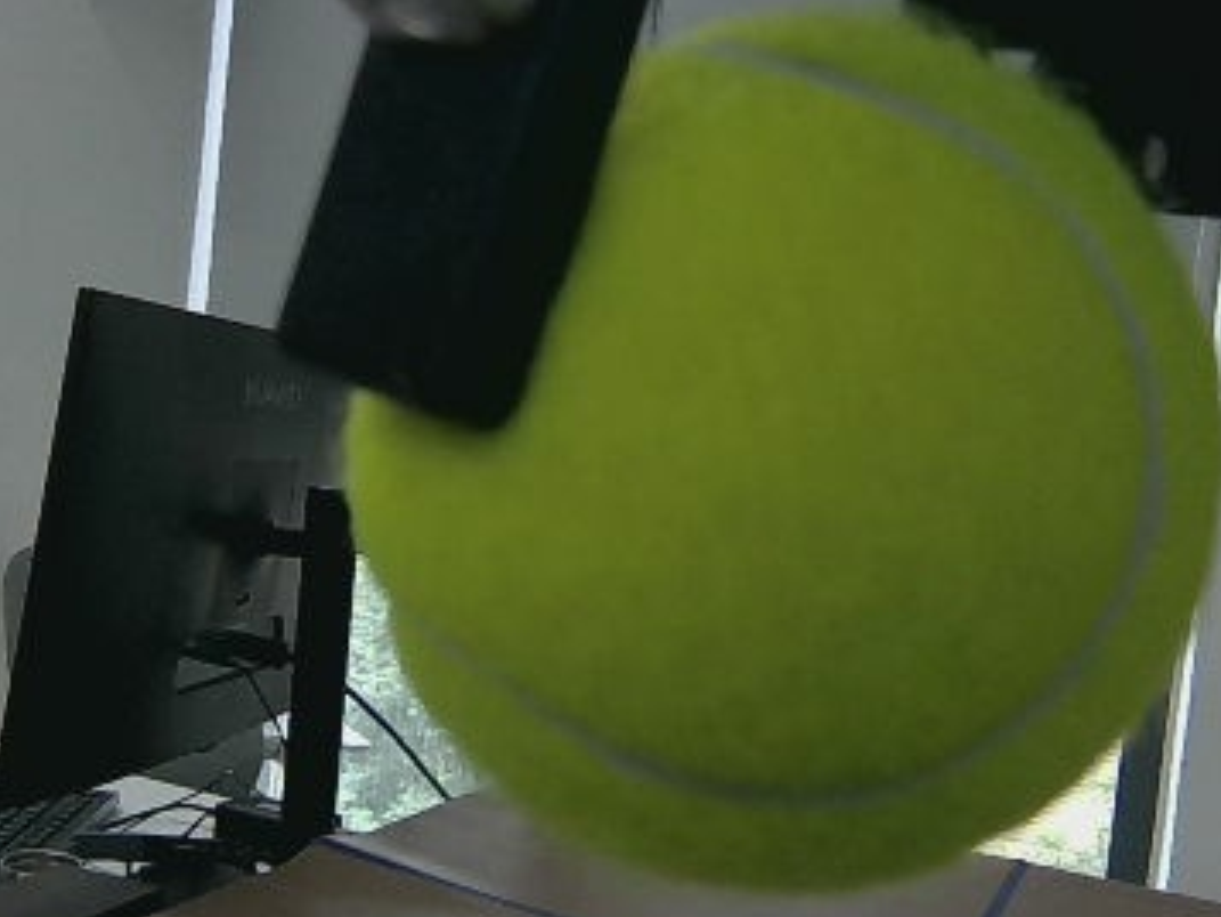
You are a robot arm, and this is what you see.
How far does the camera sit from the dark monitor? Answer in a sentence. From the viewpoint of this photo, the dark monitor is 1107 mm away.
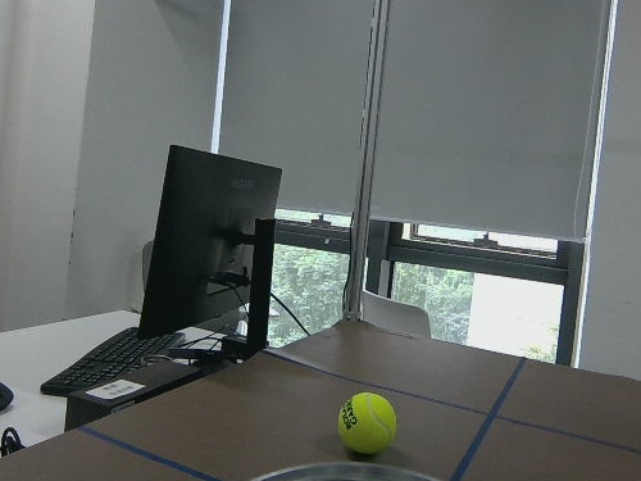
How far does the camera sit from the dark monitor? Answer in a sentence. From the viewpoint of this photo, the dark monitor is 1096 mm away.
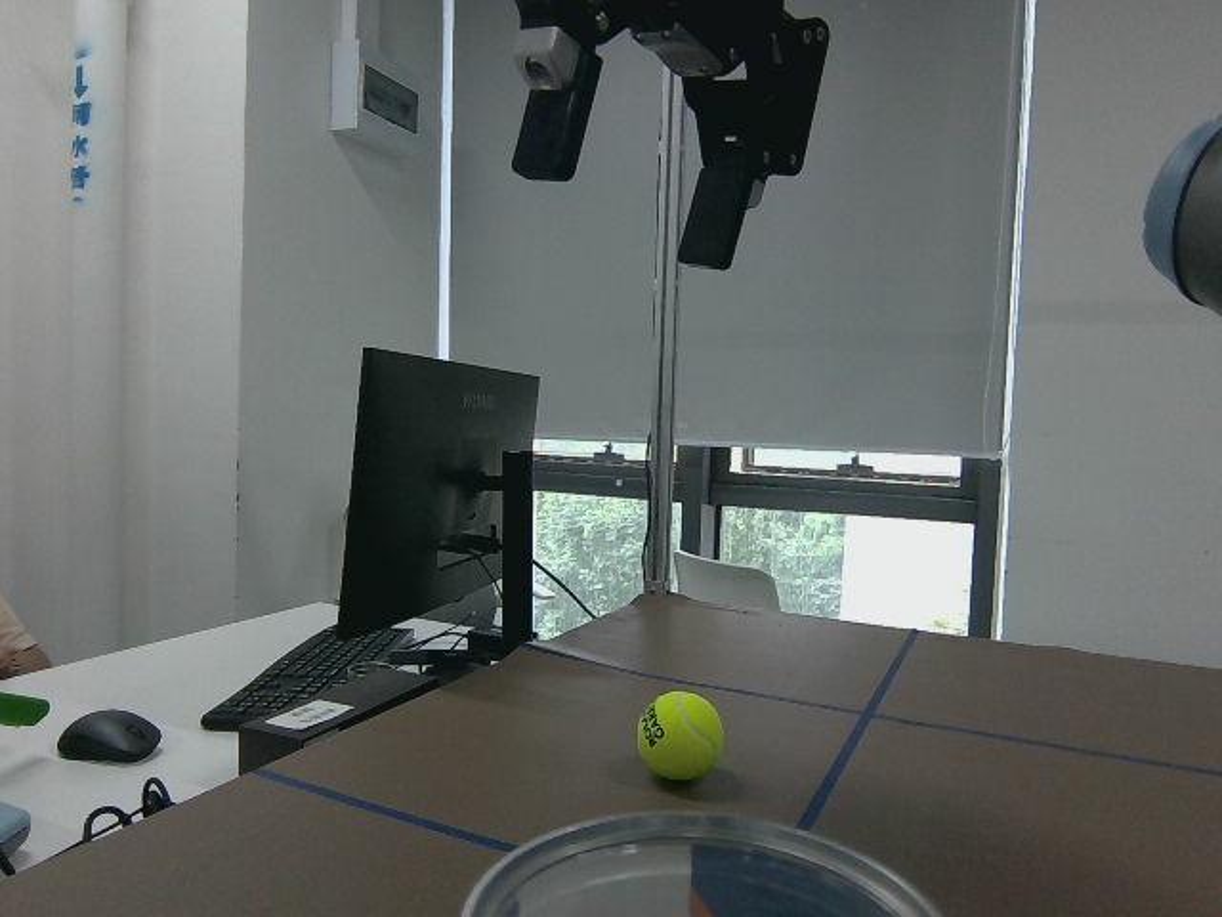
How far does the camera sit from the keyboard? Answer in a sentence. From the viewpoint of this photo, the keyboard is 1238 mm away.
